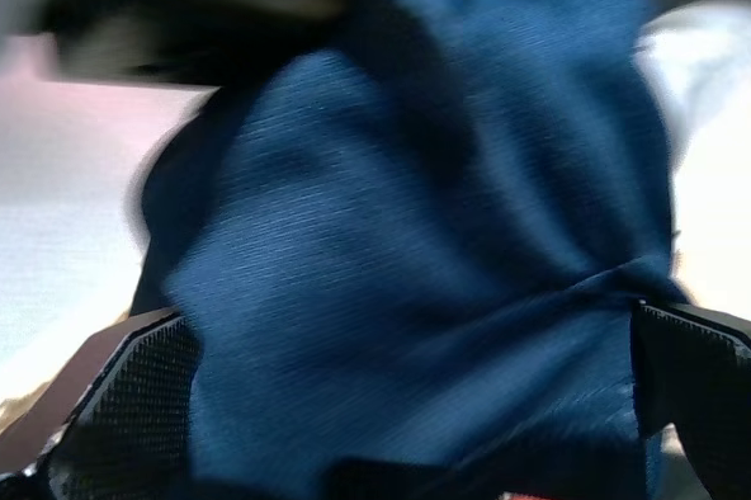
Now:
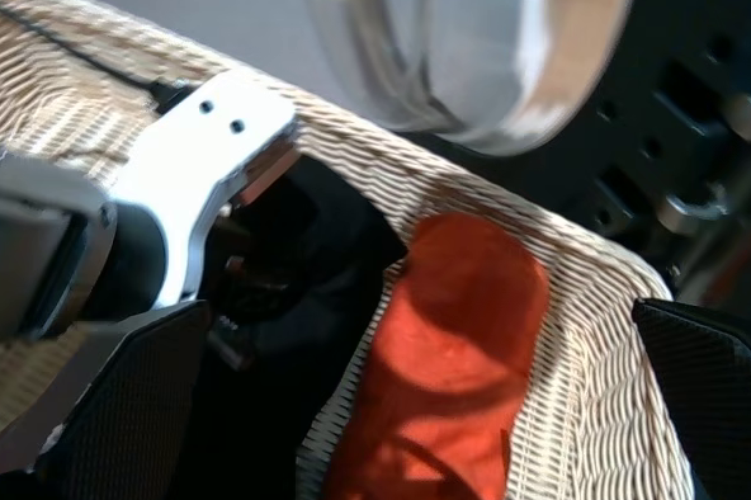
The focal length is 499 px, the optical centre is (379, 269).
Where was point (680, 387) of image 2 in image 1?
on the gripper
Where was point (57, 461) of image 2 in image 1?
on the gripper
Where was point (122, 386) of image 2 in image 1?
on the gripper
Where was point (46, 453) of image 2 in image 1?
on the gripper
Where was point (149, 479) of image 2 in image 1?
on the gripper
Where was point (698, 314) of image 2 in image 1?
on the gripper
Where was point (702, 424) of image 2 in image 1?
on the gripper
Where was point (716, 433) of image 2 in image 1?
on the gripper
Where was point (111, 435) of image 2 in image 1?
on the gripper
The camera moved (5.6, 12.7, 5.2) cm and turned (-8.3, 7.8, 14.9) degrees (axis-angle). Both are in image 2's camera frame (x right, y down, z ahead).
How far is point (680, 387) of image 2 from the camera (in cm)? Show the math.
In image 1: it moves with the camera, so can't triangulate
Depth by eye ≈ 9.3 cm
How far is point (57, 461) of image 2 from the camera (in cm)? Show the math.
In image 1: it moves with the camera, so can't triangulate
Depth by eye ≈ 6.2 cm
